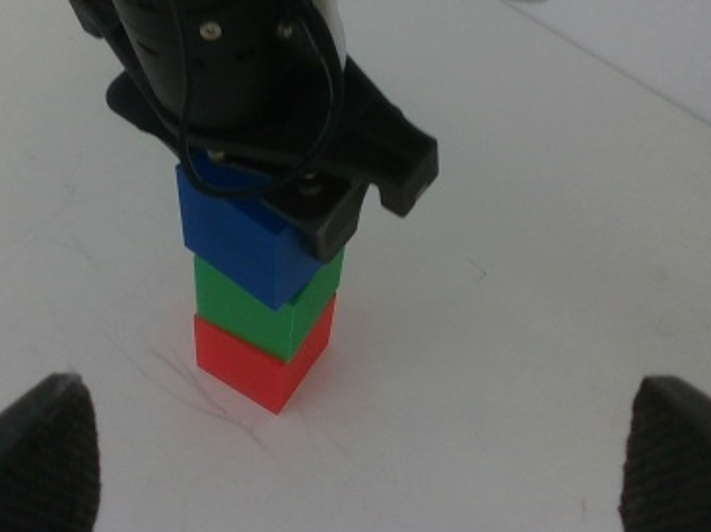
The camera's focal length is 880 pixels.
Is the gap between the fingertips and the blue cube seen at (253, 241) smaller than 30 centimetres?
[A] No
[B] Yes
B
